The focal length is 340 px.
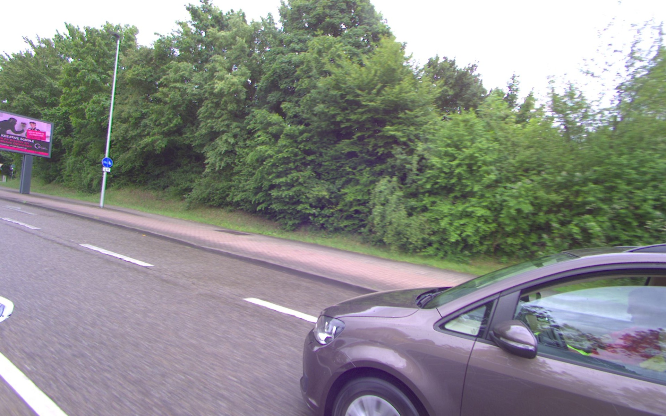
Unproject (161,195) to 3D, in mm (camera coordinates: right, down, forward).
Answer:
(-13614, -1663, 26962)

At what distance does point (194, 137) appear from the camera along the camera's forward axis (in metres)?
22.6

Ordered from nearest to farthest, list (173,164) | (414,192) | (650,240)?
(650,240)
(414,192)
(173,164)

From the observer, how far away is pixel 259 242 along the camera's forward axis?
1372 centimetres

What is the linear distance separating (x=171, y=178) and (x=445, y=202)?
21.5m

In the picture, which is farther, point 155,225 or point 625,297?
point 155,225

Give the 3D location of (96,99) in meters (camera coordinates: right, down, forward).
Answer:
(-18.11, -8.63, 26.07)

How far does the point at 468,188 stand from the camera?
1347 cm

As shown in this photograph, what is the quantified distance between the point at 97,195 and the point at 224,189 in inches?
648

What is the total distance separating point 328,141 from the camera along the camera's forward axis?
17505 mm

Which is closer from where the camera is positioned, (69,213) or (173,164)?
(69,213)

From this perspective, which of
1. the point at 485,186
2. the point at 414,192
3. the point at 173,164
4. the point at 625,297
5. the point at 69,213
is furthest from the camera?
the point at 173,164

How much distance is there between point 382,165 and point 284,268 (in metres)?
9.00

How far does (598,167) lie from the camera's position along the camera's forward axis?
11524mm

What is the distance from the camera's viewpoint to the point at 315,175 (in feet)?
59.8

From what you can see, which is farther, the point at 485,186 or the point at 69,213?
the point at 69,213

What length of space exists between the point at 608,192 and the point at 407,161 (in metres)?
7.05

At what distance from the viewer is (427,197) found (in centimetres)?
1422

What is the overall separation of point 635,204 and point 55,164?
4671 cm

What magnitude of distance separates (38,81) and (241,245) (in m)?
36.6

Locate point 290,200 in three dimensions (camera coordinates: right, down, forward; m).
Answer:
(-2.24, -0.84, 17.65)

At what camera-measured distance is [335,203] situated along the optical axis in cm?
1828

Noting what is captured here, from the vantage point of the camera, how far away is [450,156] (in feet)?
46.7
